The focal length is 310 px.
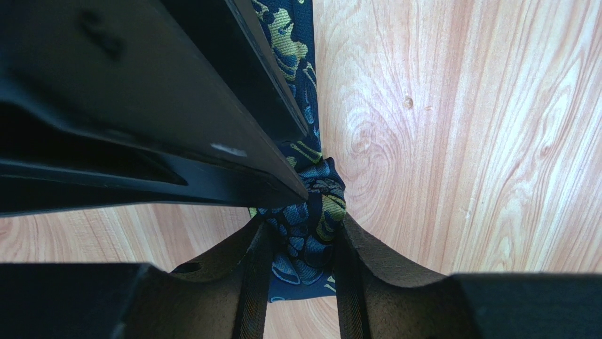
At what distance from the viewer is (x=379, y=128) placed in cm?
14.1

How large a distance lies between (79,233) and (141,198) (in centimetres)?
11.4

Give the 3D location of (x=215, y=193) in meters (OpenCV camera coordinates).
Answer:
(-0.024, 0.006, 0.082)

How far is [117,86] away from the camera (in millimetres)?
36

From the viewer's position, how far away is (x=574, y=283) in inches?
1.30

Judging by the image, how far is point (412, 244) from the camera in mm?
173

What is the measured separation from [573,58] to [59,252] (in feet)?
0.88

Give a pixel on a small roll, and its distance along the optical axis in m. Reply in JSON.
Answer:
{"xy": [311, 212], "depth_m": 0.117}

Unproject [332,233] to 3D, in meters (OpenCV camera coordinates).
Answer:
(0.011, 0.024, 0.120)

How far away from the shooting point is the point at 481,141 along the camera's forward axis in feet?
0.48

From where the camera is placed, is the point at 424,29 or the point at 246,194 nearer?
the point at 246,194

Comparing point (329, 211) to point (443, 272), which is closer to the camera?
point (329, 211)

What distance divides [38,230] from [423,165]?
7.87 inches

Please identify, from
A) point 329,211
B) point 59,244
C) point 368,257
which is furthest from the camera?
point 59,244

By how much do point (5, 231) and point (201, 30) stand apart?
0.17 metres

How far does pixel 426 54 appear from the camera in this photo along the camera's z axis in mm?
127

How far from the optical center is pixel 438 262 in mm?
180

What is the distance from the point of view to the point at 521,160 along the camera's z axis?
0.15 metres
